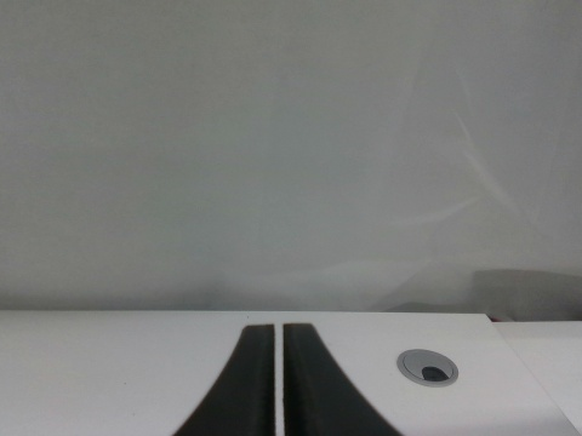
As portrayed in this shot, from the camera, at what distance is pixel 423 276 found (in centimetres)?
67.7

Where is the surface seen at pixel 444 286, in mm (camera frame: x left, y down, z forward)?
(-188, 84, 688)

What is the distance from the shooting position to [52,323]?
1.830ft

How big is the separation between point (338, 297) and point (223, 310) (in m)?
0.141

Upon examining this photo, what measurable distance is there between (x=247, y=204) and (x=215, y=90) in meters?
0.126

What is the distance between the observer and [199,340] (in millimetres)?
551

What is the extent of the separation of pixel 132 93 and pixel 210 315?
249 millimetres

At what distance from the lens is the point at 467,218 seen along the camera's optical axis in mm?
658

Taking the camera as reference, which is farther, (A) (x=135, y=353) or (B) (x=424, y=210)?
(B) (x=424, y=210)

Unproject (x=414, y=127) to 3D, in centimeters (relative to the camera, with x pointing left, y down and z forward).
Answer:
(-13.1, -9.6, 59.7)

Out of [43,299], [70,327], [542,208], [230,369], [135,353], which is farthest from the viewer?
[542,208]

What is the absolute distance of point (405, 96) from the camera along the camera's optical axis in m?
0.581

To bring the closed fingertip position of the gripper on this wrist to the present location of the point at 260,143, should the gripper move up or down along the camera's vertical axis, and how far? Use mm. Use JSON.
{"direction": "up", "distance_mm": 110}

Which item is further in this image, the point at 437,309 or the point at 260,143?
the point at 437,309

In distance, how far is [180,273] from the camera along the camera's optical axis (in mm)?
610

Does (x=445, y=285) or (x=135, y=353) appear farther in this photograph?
(x=445, y=285)

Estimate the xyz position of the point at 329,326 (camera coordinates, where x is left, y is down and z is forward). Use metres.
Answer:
(-0.041, 0.117, 0.596)

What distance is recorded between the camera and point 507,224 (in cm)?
67.4

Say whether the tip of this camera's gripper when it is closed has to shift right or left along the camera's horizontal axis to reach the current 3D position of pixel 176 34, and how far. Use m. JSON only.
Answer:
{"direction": "left", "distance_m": 0.107}

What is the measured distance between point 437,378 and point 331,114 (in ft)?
0.911

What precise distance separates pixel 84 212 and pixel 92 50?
0.543 feet

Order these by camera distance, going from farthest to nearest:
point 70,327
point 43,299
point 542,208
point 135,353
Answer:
1. point 542,208
2. point 43,299
3. point 70,327
4. point 135,353

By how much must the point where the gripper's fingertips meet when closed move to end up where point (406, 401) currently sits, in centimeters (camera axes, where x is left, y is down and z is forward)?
(-10.1, 12.7, 36.7)

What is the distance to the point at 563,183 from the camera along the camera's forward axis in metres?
0.666

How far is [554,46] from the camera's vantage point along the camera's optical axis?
595 mm

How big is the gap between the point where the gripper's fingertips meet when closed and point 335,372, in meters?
0.027

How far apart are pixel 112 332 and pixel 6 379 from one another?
109 mm
